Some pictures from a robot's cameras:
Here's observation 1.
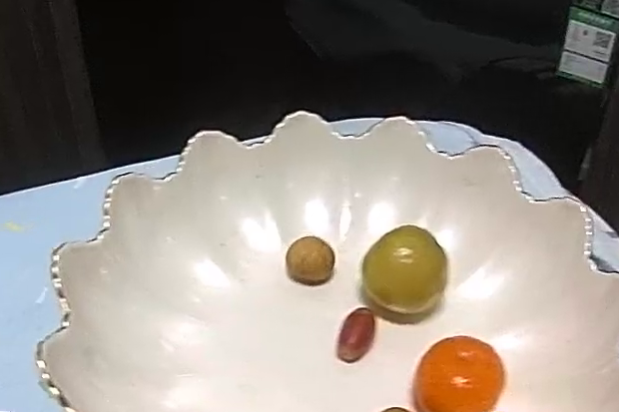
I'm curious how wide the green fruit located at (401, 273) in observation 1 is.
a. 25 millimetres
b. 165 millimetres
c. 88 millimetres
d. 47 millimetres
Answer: d. 47 millimetres
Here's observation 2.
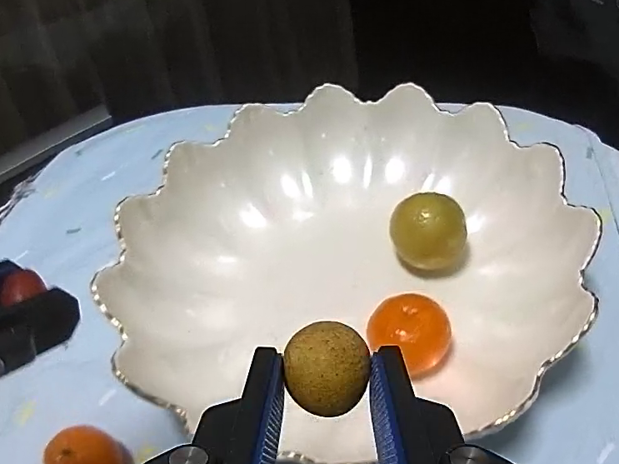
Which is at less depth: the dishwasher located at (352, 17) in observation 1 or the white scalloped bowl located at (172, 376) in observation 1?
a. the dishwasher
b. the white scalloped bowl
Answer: b. the white scalloped bowl
